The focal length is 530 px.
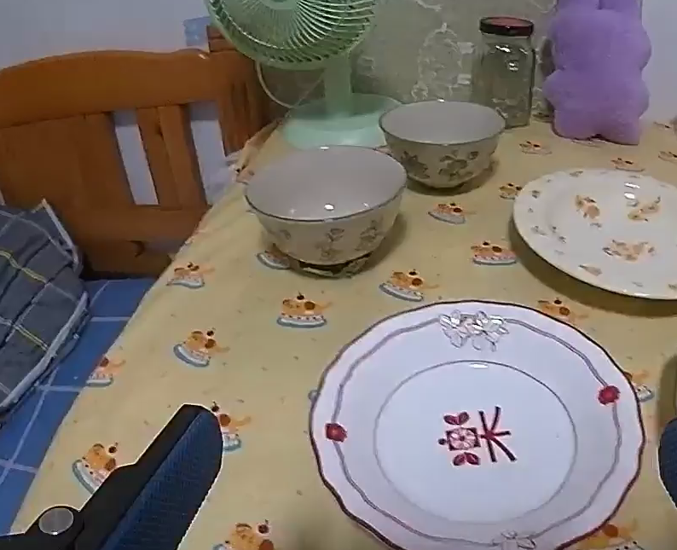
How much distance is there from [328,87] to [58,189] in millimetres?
645

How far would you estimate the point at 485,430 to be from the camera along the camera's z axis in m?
0.281

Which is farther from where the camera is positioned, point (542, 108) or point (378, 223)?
point (542, 108)

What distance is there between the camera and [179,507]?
0.092 meters

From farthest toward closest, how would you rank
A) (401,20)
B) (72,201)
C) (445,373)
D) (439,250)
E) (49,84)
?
1. (72,201)
2. (49,84)
3. (401,20)
4. (439,250)
5. (445,373)

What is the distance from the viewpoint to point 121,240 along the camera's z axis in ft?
3.265

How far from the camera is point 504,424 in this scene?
0.282 meters

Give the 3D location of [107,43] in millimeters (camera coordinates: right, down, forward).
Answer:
(-412, -380, 772)

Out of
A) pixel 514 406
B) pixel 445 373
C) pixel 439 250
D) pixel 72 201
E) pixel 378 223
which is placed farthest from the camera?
pixel 72 201

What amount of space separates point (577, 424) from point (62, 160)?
0.981 meters

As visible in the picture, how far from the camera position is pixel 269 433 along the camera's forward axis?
0.305 m

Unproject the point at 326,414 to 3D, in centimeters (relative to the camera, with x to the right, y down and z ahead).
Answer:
(-0.8, 7.4, 27.4)

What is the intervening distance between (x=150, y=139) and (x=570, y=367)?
2.559 ft

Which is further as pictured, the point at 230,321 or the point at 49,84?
the point at 49,84

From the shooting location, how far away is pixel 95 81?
791 millimetres

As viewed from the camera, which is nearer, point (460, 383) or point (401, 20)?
point (460, 383)

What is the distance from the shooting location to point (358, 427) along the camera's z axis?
27.8 cm

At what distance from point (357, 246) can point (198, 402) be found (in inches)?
6.28

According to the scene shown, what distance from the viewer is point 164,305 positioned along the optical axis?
409mm

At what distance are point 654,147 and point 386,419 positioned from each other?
53.5 cm

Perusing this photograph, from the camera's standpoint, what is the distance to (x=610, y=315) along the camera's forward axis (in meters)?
0.349

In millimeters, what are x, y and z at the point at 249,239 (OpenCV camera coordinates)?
(-82, -32, 476)

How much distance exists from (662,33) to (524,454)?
652 mm
